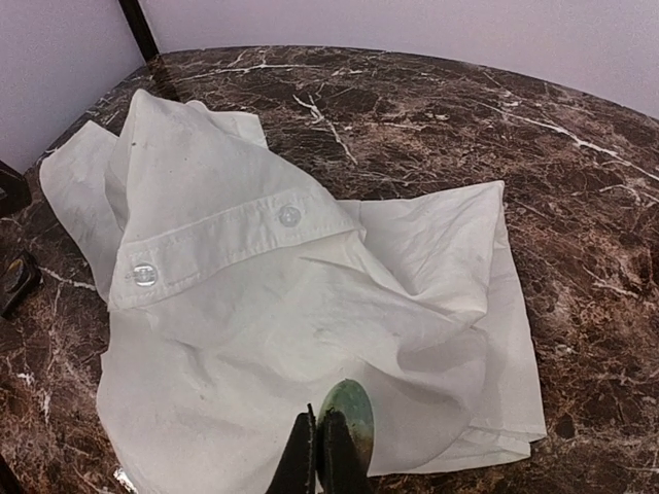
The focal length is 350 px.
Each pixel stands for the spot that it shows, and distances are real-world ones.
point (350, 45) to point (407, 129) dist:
10 inches.
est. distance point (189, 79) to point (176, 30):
9 inches.
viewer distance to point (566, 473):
6 inches.
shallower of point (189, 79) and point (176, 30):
Point (189, 79).
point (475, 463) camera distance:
7 inches.
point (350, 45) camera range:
20 inches.
